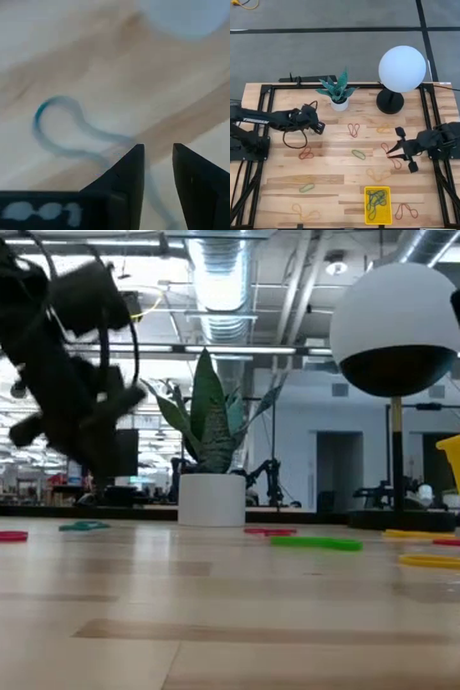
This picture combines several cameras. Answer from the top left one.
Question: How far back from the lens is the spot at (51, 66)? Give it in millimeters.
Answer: 188 millimeters

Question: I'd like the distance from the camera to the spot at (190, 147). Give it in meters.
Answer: 0.162 meters

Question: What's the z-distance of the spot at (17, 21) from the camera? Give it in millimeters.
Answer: 203 millimeters

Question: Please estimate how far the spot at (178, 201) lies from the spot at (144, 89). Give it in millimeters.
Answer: 94 millimeters

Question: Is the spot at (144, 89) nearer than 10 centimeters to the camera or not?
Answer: no

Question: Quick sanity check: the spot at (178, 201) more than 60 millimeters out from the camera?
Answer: yes

